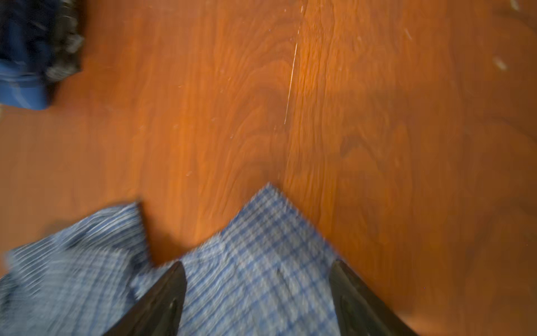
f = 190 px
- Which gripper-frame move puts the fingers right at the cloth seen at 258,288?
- 1 mm to the left, 34 mm down, 13 mm forward
